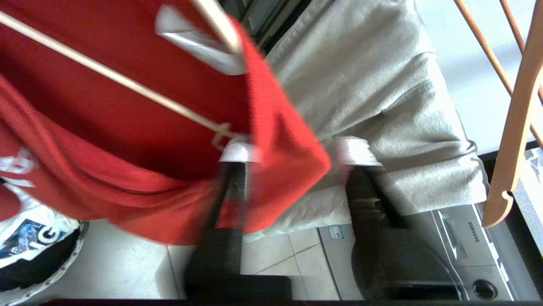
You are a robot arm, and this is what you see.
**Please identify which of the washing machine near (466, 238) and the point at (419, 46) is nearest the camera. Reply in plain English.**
Of the point at (419, 46) and the washing machine near (466, 238), the one nearer the lens is the point at (419, 46).

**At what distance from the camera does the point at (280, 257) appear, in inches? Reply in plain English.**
The depth of the point at (280, 257) is 46.3 inches.

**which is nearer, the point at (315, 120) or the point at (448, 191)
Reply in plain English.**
Of the point at (448, 191) and the point at (315, 120), the one nearer the lens is the point at (448, 191).

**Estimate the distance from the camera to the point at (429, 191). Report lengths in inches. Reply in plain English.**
The estimated depth of the point at (429, 191) from the camera is 12.8 inches.

